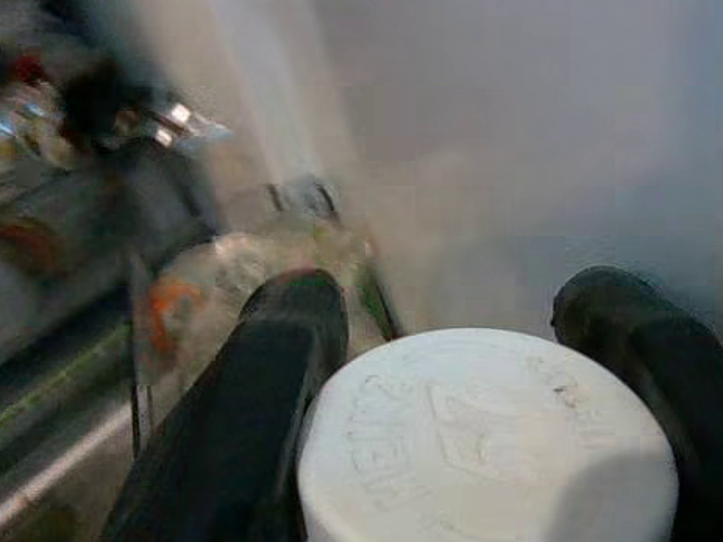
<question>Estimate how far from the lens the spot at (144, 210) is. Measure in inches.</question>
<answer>about 21.2 in</answer>
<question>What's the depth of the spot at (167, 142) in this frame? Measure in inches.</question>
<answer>about 18.7 in</answer>
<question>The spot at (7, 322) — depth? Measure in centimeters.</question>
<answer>about 49.4 cm</answer>
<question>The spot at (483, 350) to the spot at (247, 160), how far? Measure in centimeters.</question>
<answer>about 40.2 cm</answer>
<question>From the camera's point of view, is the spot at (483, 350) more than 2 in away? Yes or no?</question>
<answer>yes</answer>
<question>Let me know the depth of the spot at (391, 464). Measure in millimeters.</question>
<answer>about 62 mm</answer>
